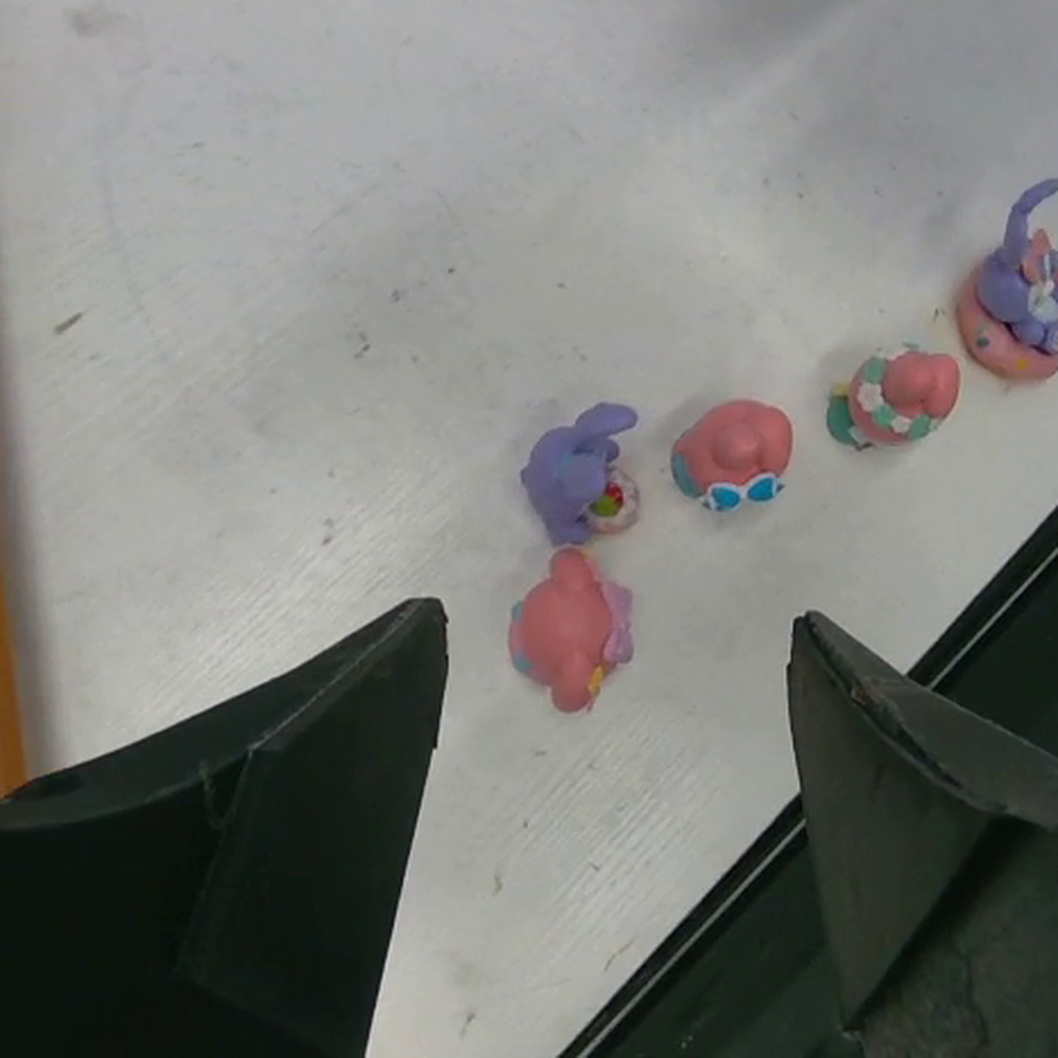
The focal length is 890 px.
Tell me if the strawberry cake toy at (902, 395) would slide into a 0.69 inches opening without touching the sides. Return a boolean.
false
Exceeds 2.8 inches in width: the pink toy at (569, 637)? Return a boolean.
false
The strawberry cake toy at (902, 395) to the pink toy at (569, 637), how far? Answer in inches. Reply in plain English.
A string stretched from the strawberry cake toy at (902, 395) to the pink toy at (569, 637) would measure 6.2 inches.
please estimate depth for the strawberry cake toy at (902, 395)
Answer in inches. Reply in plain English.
The distance between the camera and the strawberry cake toy at (902, 395) comes out to 13.6 inches.
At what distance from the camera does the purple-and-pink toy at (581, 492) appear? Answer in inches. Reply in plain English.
Seen from the camera, the purple-and-pink toy at (581, 492) lies at a depth of 11.8 inches.
